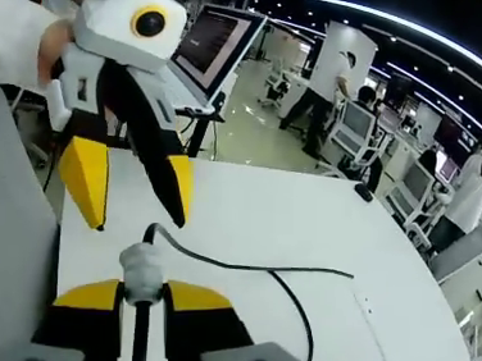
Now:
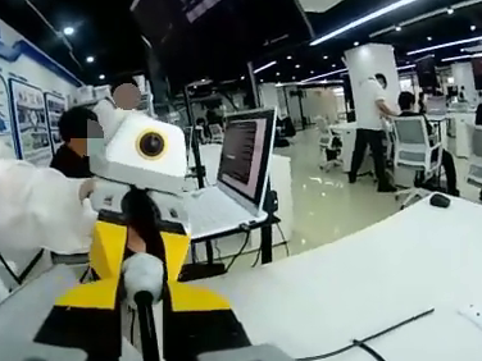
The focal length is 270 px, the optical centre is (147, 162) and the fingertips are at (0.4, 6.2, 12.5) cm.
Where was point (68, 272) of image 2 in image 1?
[0, 94]
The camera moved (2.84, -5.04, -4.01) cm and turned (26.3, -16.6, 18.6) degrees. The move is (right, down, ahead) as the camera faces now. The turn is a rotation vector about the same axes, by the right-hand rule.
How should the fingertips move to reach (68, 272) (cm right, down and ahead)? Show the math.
Match in image 1: (0, 94)
Lens distortion: too large to triangulate
Depth ≈ 34.3 cm
Right of the camera ≈ -10.9 cm
Down from the camera ≈ 15.2 cm
From the fingertips = (right, down, depth) - fingertips = (-10.9, 15.2, 34.3) - (0.4, 6.2, 12.5) = (-11.3, 9.0, 21.8) cm
If I closed now, would that point be between the fingertips? no
